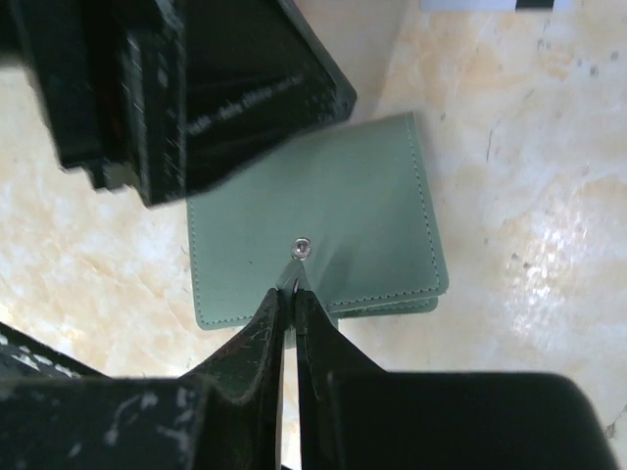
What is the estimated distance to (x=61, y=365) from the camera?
25.9 centimetres

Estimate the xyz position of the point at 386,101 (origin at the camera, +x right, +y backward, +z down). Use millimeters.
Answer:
(31, -180, -56)

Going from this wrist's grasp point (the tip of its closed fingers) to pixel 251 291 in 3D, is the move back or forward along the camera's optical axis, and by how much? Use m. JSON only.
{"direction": "forward", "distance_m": 0.023}

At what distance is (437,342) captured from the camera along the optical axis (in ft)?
0.61

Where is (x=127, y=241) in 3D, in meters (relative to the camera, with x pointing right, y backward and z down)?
(-0.102, -0.231, 0.004)

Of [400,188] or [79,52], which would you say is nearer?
[79,52]

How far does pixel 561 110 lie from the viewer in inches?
6.34

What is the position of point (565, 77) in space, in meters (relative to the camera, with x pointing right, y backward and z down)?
(0.095, -0.159, -0.059)

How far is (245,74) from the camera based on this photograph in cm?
11.7

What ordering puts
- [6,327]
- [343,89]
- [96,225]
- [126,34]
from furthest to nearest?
[6,327] → [96,225] → [343,89] → [126,34]

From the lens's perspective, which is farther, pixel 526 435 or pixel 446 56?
pixel 446 56

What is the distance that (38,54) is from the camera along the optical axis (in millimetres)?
81

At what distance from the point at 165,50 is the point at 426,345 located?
15.8cm

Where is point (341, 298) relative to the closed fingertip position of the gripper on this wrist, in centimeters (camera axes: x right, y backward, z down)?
(1.7, -1.2, 0.2)

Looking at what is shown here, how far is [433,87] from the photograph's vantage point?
0.17 meters

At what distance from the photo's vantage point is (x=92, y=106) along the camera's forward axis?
0.309 ft

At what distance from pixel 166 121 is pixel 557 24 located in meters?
0.15

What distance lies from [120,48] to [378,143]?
10.8 centimetres

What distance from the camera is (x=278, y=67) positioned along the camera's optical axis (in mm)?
122

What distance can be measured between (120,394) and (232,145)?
0.11m

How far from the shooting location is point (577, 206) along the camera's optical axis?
0.16 meters

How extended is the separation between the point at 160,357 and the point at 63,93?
18.0cm

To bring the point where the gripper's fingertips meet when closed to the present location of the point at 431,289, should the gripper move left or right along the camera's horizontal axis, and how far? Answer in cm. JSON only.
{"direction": "right", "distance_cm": 4.9}

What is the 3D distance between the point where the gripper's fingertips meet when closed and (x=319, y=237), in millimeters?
30

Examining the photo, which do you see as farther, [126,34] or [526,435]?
[126,34]

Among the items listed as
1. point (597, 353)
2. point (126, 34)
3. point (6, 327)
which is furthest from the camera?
point (6, 327)

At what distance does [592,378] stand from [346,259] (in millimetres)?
111
